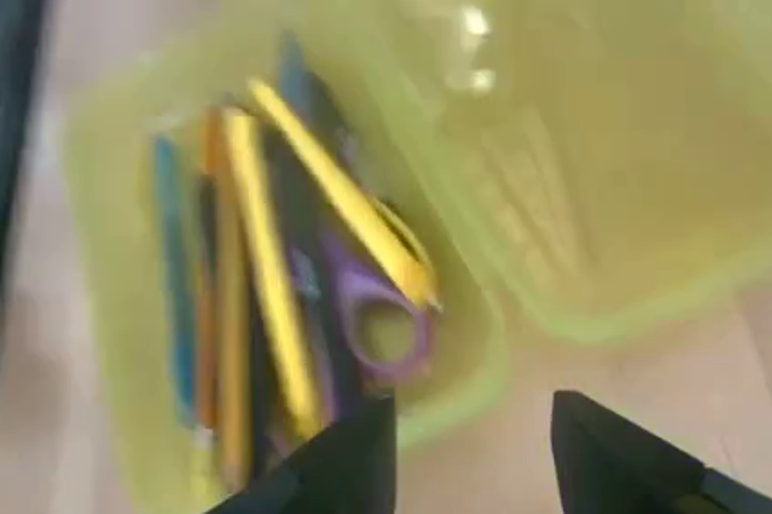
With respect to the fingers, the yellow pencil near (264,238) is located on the left.
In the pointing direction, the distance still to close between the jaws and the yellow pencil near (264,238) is 136 millimeters.
